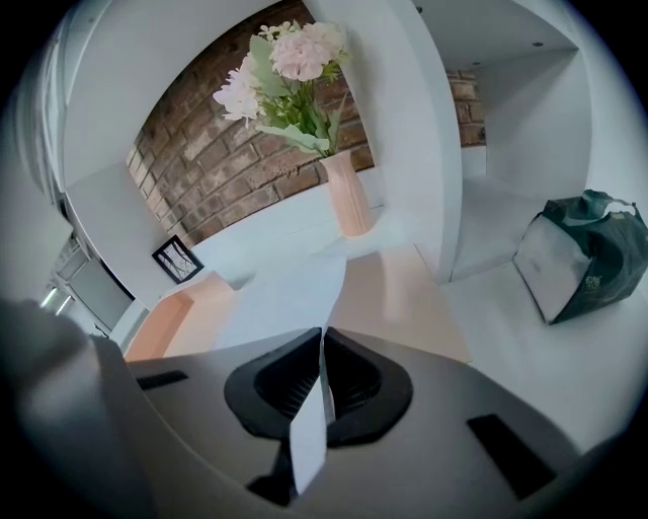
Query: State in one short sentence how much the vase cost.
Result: I can't tell the vase's price from a photo.
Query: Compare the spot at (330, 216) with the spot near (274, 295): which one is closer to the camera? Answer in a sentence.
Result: Pretty sure it's the spot near (274, 295).
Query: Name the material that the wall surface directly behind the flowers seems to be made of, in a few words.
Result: Brown brick
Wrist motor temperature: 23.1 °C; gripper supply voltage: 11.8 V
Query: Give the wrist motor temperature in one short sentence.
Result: The wrist motor temperature is 23.1 °C.
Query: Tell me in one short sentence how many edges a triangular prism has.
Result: A triangular prism has nine edges.
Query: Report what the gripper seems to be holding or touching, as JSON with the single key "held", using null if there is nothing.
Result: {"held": "thin white sheet-like item"}
